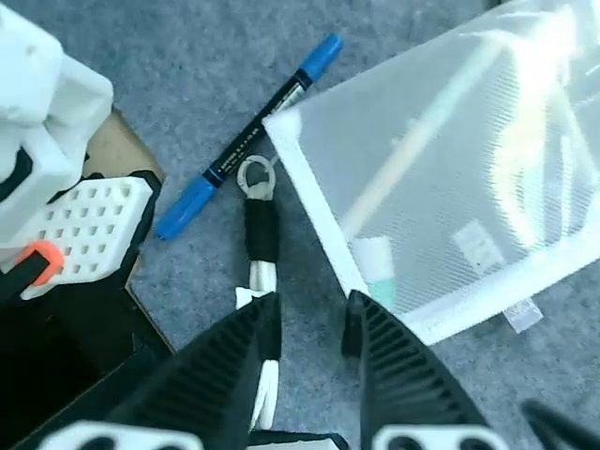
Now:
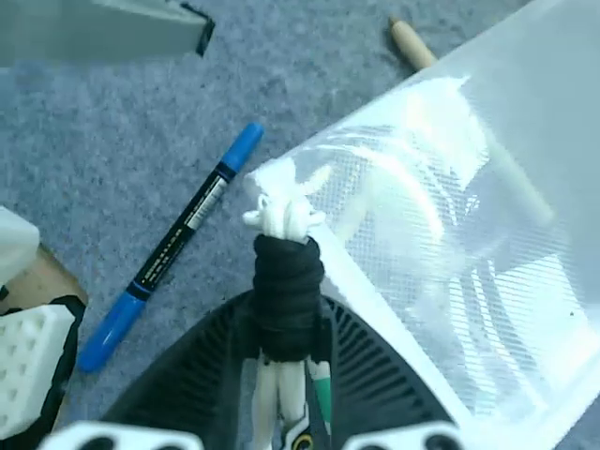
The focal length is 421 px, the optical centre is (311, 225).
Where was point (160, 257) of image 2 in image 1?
[236, 151]
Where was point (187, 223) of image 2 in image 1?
[264, 124]
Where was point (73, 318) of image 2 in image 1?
[151, 191]
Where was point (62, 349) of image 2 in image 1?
[141, 216]
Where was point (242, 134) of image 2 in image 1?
[322, 43]
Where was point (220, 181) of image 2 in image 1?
[299, 88]
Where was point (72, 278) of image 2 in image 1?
[150, 156]
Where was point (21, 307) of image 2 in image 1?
[102, 173]
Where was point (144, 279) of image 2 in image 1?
[220, 169]
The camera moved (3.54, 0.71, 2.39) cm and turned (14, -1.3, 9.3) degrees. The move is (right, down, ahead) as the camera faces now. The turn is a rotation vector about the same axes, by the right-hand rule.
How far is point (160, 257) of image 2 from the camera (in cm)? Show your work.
In image 1: (236, 151)
Lens distortion: small
Without the rotation = (236, 151) rotated by (-14, 1.3, -9.3) degrees = (244, 266)
Disparity in x = 244 − 160 = 84 px
Pixels from centre = 244 − 311 = -67 px
Depth = (focal length × move right − pixels from centre × move ahead) ÷ disparity = (421 × 3.54 − (-67) × 2.39) ÷ 84 = (1490.34 − (-160.13)) ÷ 84 = 1650.47 ÷ 84 = 19.6 cm
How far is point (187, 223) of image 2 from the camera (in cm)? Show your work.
In image 1: (264, 124)
Lens distortion: small
Without the rotation = (264, 124) rotated by (-14, 1.3, -9.3) degrees = (268, 236)
Disparity in x = 268 − 187 = 81 px
Pixels from centre = 268 − 311 = -43 px
Depth = (focal length × move right − pixels from centre × move ahead) ÷ disparity = (421 × 3.54 − (-43) × 2.39) ÷ 81 = (1490.34 − (-102.77)) ÷ 81 = 1593.11 ÷ 81 = 19.7 cm
